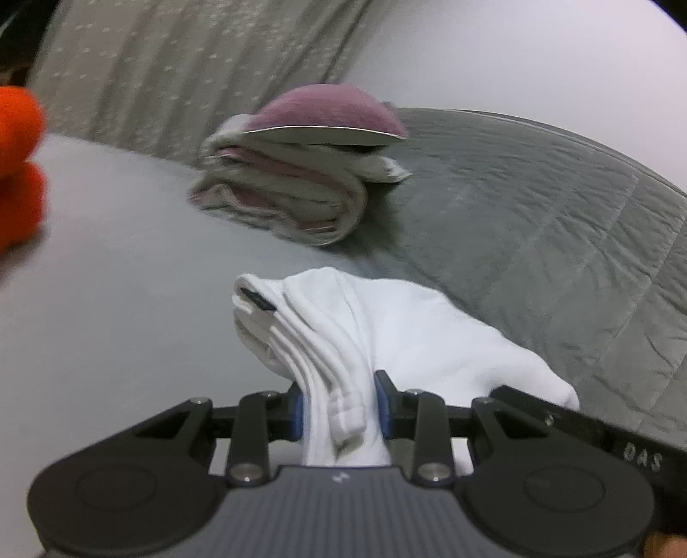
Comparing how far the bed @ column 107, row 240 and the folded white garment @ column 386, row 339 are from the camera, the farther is the bed.
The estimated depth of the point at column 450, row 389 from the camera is 16 cm.
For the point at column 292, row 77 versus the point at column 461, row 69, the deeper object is the point at column 292, row 77.
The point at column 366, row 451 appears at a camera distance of 12 cm.
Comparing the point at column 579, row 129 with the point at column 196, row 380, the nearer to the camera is the point at column 196, row 380.
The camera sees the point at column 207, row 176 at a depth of 76 cm.
